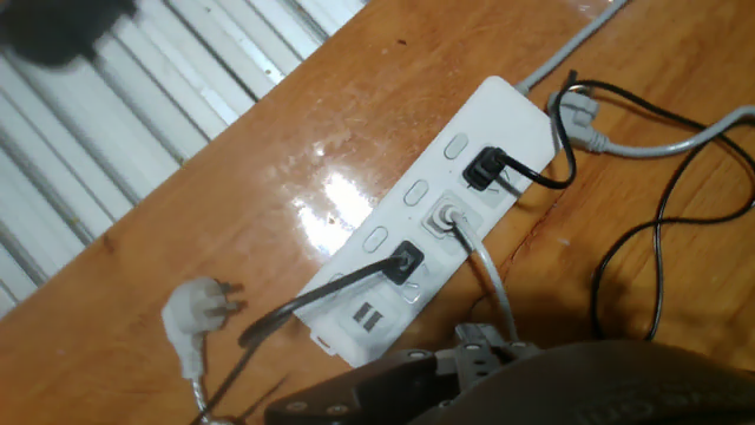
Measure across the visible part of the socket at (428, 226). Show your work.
Physical span ≈ 6.8 cm
Edges: (389, 192), (465, 258)
Span in the image = sqrt((465 - 389)^2 + (258 - 192)^2) = 101 px
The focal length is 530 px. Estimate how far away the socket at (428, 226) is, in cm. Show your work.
Distance = focal length * physical span / span in the image = 530 * 6.8 / 101 = 35.7 cm
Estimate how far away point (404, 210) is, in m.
0.359
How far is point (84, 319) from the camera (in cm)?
38.0
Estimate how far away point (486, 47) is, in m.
0.401
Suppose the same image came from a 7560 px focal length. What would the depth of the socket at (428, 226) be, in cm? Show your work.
Distance = focal length * physical span / span in the image = 7560 * 6.8 / 101 = 509.0 cm
